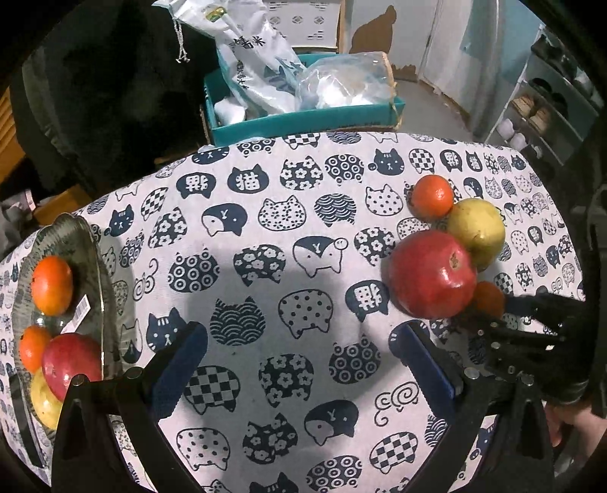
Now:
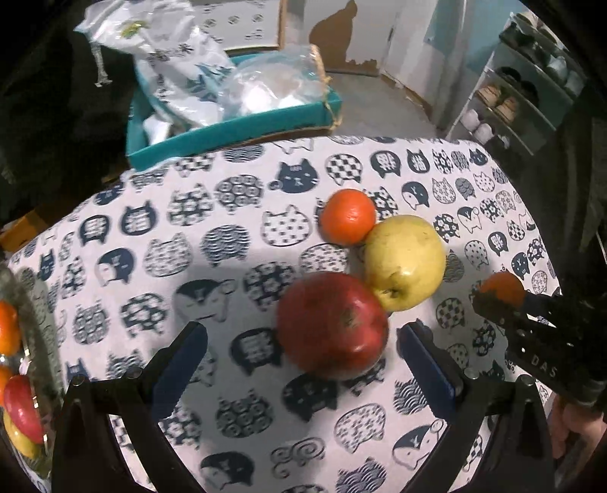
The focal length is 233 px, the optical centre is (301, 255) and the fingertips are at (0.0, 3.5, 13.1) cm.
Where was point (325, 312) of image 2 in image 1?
[435, 258]
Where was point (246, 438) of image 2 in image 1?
[355, 383]
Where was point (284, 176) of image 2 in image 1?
[379, 160]
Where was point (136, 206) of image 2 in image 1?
[244, 168]
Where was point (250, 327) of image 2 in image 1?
[363, 278]
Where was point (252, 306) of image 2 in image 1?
[363, 261]
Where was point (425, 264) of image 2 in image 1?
[495, 232]
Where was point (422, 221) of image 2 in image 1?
[488, 203]
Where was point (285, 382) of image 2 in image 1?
[391, 328]
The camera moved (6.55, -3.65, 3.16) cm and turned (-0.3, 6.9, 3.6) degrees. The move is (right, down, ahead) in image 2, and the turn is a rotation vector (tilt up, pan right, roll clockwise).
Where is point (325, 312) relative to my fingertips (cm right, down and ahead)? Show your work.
Match in image 1: (435, 258)
Lens distortion: too large to triangulate
Depth ≈ 11.7 cm
Right of the camera = (x - centre x) · depth / focal length = (325 - 301) · 11.7 / 233 = 1.2 cm
Down from the camera = (y - centre y) · depth / focal length = (312 - 255) · 11.7 / 233 = 2.9 cm
From the fingertips = (right, down, depth) - fingertips = (1.2, 2.9, 11.7) - (0.0, 3.5, 13.1) = (1.2, -0.6, -1.4) cm
Between the fingers? yes
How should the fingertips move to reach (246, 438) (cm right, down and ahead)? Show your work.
Match in image 1: (355, 383)
Lens distortion: too large to triangulate
Depth ≈ 12.3 cm
Right of the camera ≈ -3.9 cm
Down from the camera ≈ 12.8 cm
From the fingertips = (right, down, depth) - fingertips = (-3.9, 12.8, 12.3) - (0.0, 3.5, 13.1) = (-3.9, 9.3, -0.8) cm
Between the fingers? no
